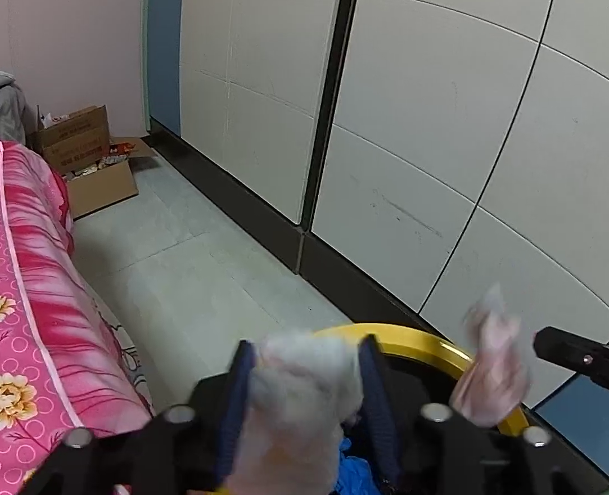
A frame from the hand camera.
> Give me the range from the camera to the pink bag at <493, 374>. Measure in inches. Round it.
approx. 7 inches
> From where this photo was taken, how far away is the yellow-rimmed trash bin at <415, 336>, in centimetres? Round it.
approx. 30 centimetres
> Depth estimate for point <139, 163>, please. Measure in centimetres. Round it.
approx. 150 centimetres
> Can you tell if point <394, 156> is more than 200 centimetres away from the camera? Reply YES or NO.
NO
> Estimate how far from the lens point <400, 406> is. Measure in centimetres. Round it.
approx. 8 centimetres
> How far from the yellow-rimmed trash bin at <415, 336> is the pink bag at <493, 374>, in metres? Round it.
approx. 0.13 metres
